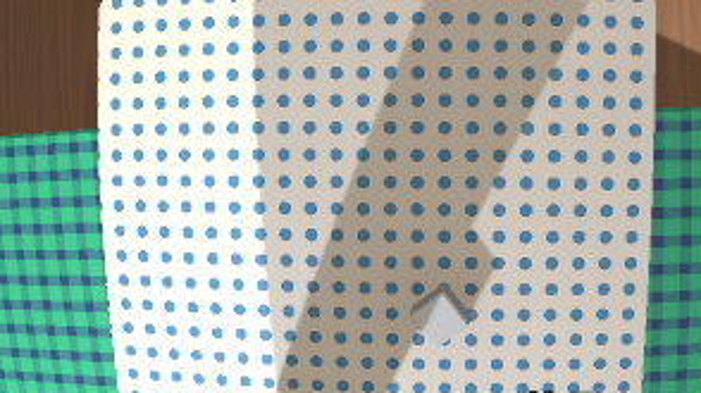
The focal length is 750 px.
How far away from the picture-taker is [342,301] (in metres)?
0.395

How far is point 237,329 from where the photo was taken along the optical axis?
0.407 metres

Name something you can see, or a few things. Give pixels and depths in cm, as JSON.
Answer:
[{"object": "cube", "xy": [439, 315], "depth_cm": 36.5}]

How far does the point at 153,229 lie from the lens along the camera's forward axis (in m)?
0.407

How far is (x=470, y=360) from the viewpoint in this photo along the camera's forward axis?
388mm
